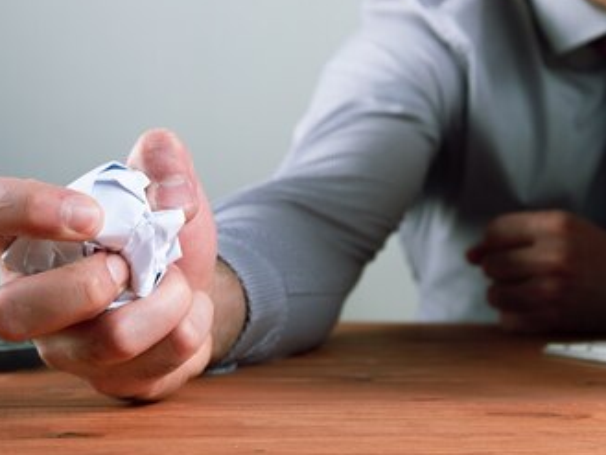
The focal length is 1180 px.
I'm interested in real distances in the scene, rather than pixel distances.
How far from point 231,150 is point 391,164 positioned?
4.54 feet

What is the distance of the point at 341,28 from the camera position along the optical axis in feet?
8.51

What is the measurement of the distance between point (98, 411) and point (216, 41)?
1.93 m

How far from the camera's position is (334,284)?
1065mm

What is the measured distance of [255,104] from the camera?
260 centimetres

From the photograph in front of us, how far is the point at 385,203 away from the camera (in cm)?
121

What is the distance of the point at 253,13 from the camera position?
102 inches

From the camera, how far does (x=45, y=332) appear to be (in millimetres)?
639

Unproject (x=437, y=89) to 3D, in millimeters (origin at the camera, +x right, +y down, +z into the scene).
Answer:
(160, -165, 1406)

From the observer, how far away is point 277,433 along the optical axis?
0.65 m

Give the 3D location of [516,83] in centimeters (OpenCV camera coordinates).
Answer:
(26, -17, 143)

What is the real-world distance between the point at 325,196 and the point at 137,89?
4.95ft

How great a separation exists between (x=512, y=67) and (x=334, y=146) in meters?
0.32

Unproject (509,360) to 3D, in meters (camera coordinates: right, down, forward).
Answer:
(0.17, 0.11, 0.99)

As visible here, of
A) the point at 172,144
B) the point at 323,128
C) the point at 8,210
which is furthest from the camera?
the point at 323,128

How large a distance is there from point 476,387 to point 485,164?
0.67 metres

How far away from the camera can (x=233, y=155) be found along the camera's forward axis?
2.60m

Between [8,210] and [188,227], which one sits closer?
[8,210]

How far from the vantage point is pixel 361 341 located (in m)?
1.11

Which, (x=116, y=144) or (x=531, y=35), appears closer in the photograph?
(x=531, y=35)

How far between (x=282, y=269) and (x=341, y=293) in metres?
0.10

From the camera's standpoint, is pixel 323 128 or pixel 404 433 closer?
pixel 404 433

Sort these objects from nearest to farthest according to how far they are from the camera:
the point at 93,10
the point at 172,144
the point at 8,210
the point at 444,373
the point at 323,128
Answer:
the point at 8,210, the point at 172,144, the point at 444,373, the point at 323,128, the point at 93,10
